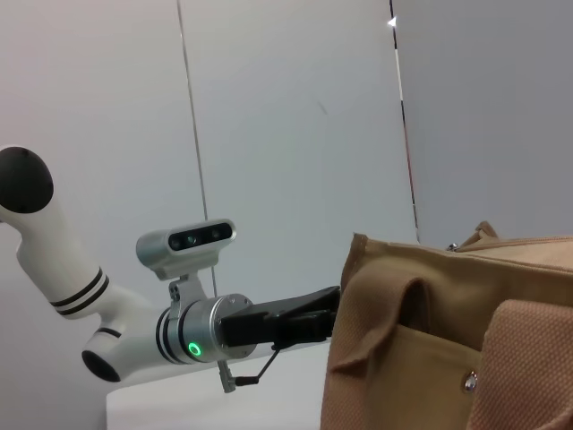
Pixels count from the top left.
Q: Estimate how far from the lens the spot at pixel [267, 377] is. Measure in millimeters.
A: The spot at pixel [267, 377] sits about 877 mm away.
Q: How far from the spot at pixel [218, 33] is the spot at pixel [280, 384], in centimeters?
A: Best guess: 59 cm.
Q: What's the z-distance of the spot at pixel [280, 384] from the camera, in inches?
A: Depth: 33 in.
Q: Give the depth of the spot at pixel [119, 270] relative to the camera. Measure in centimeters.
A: Its depth is about 88 cm.
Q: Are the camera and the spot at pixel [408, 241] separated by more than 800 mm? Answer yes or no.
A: yes
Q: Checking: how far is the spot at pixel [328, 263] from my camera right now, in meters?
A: Somewhere near 1.01 m.
